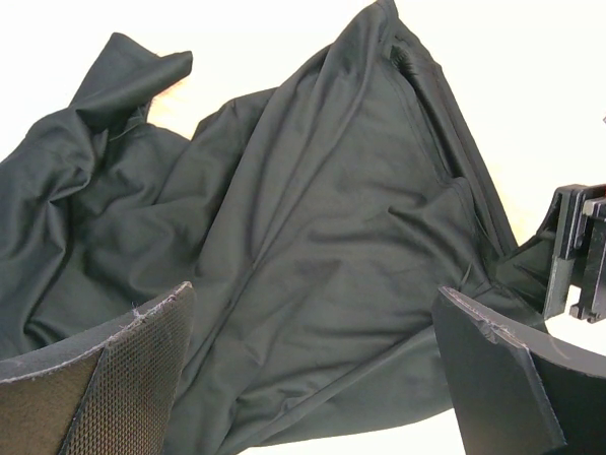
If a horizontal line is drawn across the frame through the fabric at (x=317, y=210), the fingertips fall below it.
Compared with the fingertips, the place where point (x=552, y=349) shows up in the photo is lower.
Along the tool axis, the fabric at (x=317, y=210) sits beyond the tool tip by 18.3 cm.
